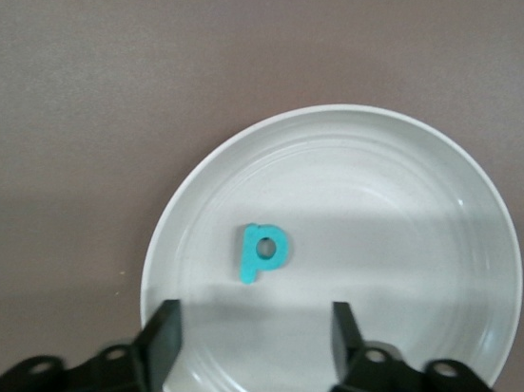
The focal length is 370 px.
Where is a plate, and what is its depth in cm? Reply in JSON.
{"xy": [404, 242], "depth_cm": 20.7}
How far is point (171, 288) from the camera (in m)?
0.188
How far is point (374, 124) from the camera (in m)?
0.186
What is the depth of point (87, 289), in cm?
19.8
